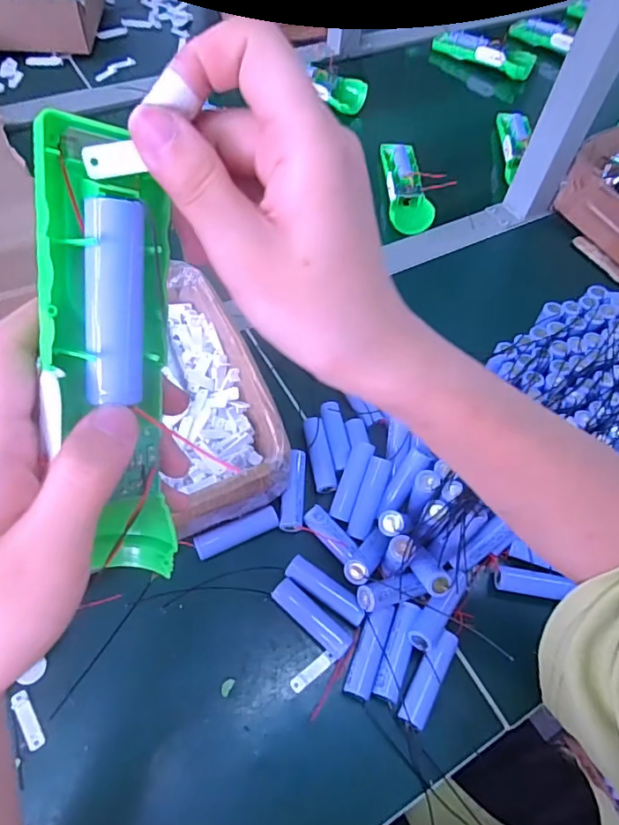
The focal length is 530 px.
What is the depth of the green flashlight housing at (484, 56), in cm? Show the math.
Endpoints: (435, 37), (532, 69)
True size ≈ 16.4 cm
Size in the image = sqrt((532 - 435)^2 + (69 - 37)^2) = 102 px
Distance from the camera = focal length * true size / size in the image = 530 * 16.4 / 102 = 85.2 cm
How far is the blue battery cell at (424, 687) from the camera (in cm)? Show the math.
Endpoints: (449, 631), (409, 725)
True size ≈ 7.1 cm
Size in the image = sqrt((449 - 409)^2 + (725 - 631)^2) = 102 px
Distance from the camera = focal length * true size / size in the image = 530 * 7.1 / 102 = 36.9 cm
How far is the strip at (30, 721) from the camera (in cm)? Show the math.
Endpoints: (16, 692), (38, 749)
True size ≈ 3.9 cm
Size in the image = sqrt((38 - 16)^2 + (749 - 692)^2) = 61 px
Distance from the camera = focal length * true size / size in the image = 530 * 3.9 / 61 = 33.9 cm
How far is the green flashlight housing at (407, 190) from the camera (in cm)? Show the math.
Endpoints: (401, 143), (414, 235)
True size ≈ 11.5 cm
Size in the image = sqrt((414 - 401)^2 + (235 - 143)^2) = 93 px
Distance from the camera = focal length * true size / size in the image = 530 * 11.5 / 93 = 65.5 cm
